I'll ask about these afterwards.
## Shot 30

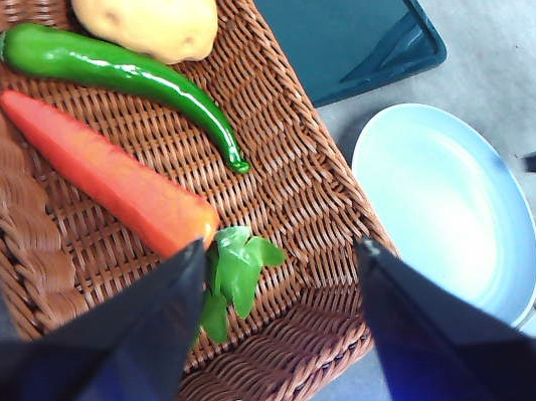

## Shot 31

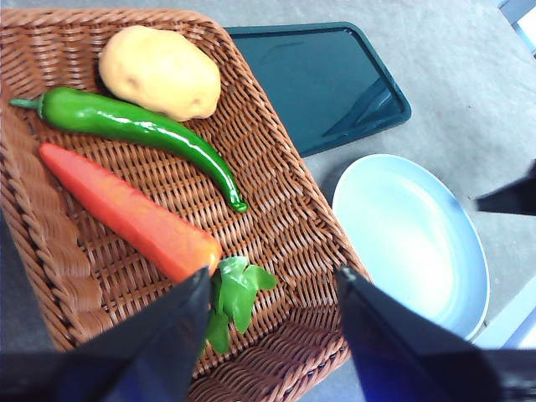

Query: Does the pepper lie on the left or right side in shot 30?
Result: Left.
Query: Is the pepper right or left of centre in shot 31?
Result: Left.
